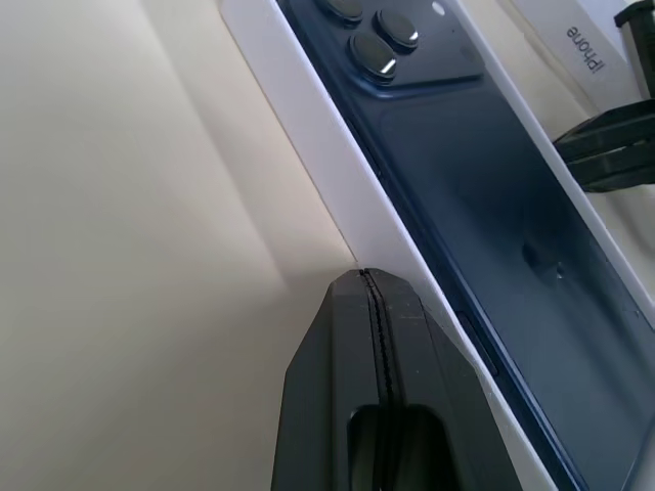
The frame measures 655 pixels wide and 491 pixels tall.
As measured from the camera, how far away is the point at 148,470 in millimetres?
73

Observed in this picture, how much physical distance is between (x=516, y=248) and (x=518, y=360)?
0.107 feet

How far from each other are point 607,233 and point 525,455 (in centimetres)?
9.6

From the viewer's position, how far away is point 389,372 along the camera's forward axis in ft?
0.208

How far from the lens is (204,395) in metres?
0.080

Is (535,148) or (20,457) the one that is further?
(535,148)

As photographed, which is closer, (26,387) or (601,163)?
(26,387)

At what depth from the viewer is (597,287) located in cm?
12.7

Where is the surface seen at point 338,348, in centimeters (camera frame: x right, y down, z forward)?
(0.2, 1.6, 6.5)

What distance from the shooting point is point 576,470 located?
0.086m

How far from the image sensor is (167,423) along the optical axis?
7.6 cm

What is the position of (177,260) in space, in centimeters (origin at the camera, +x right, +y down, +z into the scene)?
(-3.3, 0.3, 8.9)

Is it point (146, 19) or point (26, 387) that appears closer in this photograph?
point (26, 387)

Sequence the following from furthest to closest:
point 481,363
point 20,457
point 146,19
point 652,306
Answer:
point 652,306 → point 146,19 → point 481,363 → point 20,457

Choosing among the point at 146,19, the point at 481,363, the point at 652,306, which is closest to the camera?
the point at 481,363

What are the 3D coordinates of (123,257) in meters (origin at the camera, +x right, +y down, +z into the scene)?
(-0.043, 0.002, 0.084)

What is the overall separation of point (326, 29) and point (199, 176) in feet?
0.171

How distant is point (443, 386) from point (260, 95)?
94 mm

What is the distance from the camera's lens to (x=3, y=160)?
0.264ft

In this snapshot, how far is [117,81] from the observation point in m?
0.100

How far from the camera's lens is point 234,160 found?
106 millimetres

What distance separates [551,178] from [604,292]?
43 mm

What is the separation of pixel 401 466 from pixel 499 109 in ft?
0.413
